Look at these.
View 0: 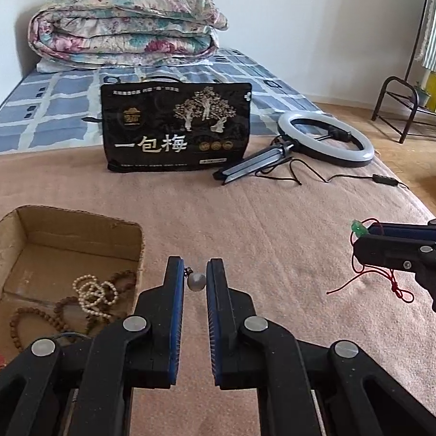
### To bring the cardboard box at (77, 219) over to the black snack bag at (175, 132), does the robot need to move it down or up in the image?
up

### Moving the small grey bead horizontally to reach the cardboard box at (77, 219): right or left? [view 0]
left

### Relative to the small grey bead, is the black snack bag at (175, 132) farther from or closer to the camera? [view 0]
farther

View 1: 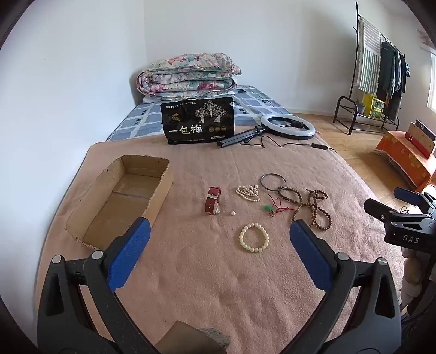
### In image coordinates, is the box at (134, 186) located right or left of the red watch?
left

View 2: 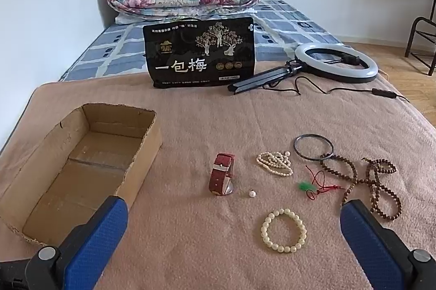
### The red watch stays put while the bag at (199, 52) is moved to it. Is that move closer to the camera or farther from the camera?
closer

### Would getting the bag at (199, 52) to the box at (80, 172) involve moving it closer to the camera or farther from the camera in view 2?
closer

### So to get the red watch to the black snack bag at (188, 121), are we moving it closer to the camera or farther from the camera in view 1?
farther

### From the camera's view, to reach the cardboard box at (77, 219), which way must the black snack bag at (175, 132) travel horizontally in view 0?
left

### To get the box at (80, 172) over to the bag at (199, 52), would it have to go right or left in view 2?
right

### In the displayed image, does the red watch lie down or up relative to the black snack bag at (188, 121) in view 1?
down

